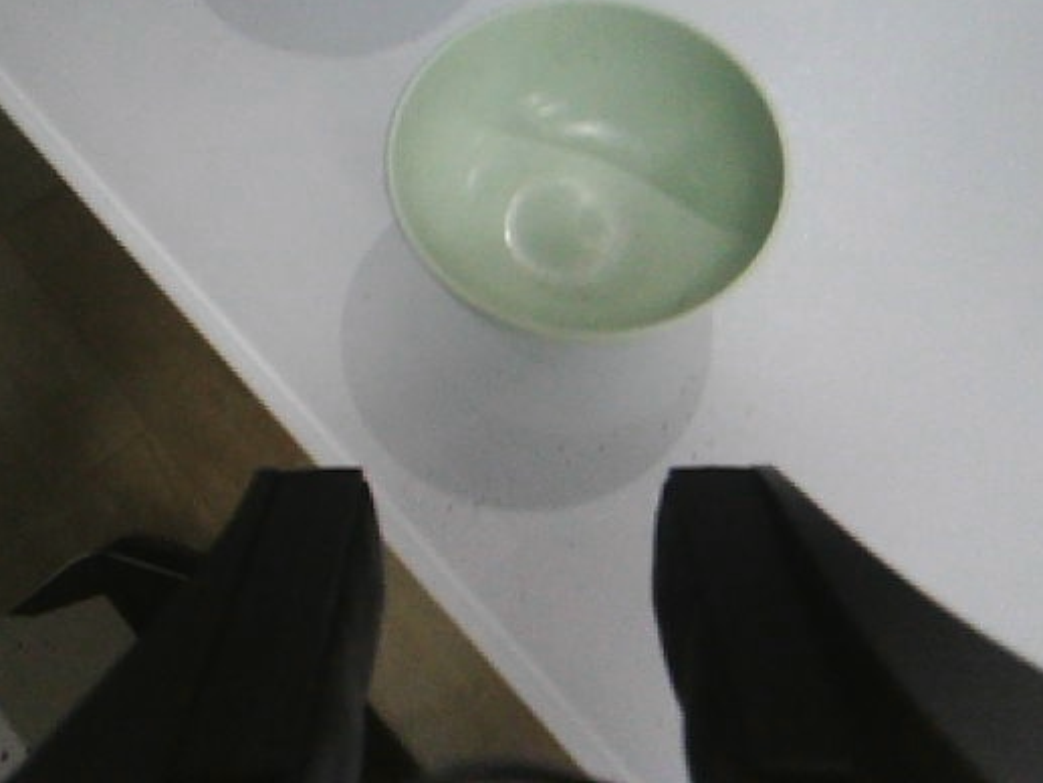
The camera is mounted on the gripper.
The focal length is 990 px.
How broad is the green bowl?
~12.8 centimeters
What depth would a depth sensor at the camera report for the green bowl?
~37.7 centimeters
